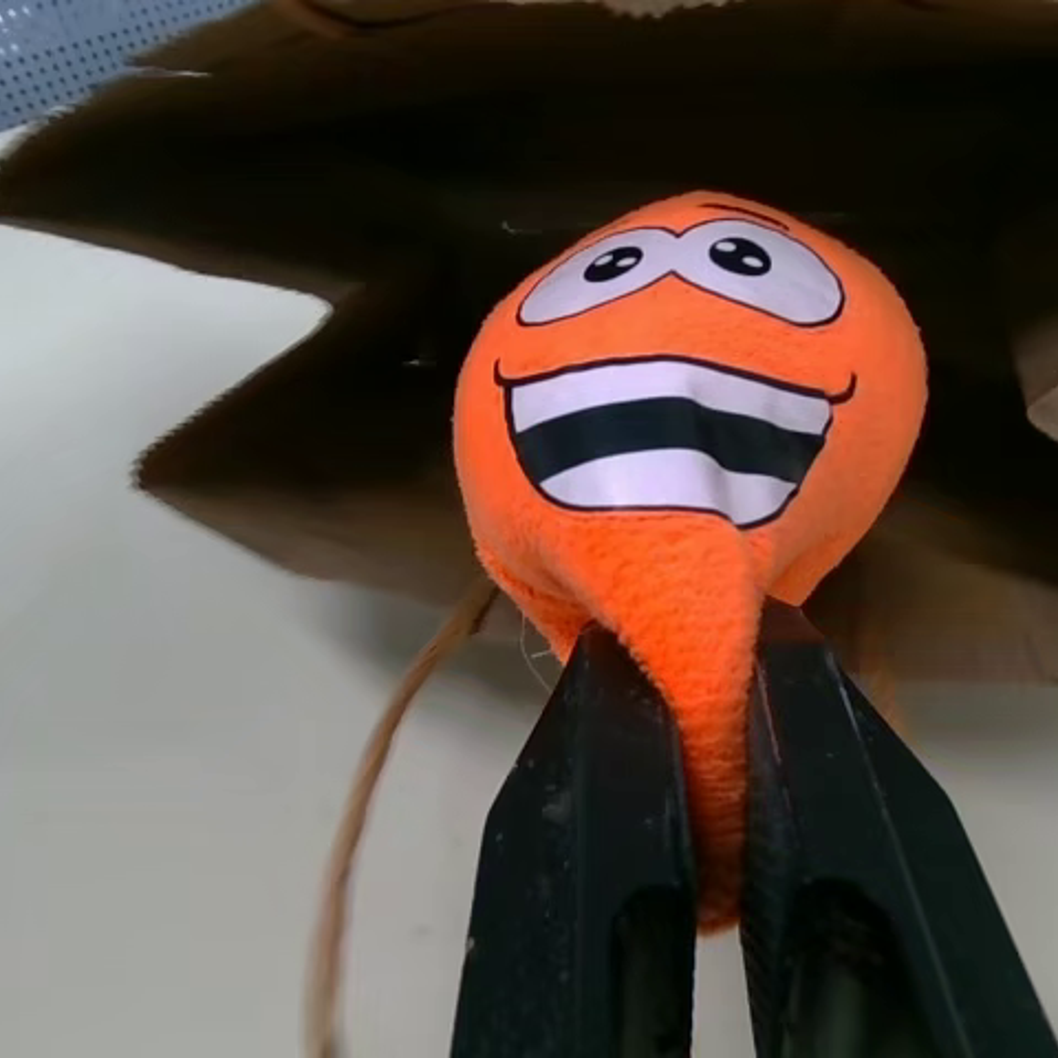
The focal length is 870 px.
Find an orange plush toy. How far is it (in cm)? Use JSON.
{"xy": [688, 402], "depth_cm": 9.1}
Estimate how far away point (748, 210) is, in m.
0.127
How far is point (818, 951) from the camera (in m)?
0.063
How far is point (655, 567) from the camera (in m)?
0.078
